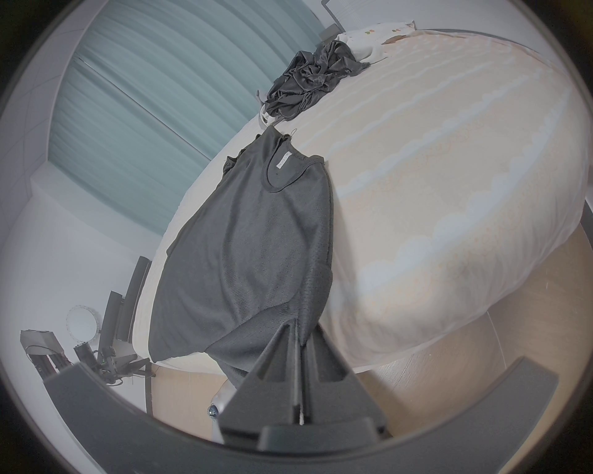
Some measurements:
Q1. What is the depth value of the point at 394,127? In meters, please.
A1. Somewhere near 0.137 m.

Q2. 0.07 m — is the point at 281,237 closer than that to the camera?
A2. No

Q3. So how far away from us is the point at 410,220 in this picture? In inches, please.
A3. I'd say 3.6 in.

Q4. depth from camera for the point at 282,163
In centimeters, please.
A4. Estimated at 23.5 cm.

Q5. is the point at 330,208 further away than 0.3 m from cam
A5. No

